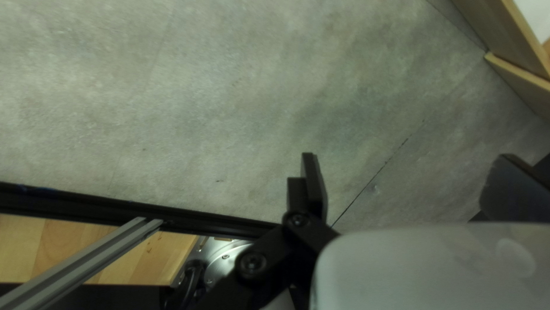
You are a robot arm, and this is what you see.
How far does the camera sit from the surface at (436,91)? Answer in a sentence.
Relative to the camera, the surface at (436,91) sits at a depth of 35.1 centimetres.
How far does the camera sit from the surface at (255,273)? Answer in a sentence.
Relative to the camera, the surface at (255,273) sits at a depth of 9.2 centimetres.
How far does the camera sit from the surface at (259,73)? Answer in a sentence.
Relative to the camera, the surface at (259,73) sits at a depth of 27.6 centimetres.
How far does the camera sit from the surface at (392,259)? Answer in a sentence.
Relative to the camera, the surface at (392,259) sits at a depth of 7.3 centimetres.
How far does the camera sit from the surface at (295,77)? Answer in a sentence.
Relative to the camera, the surface at (295,77) sits at a depth of 28.8 centimetres.
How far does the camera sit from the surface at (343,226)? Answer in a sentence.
Relative to the camera, the surface at (343,226) sits at a depth of 47.4 centimetres.
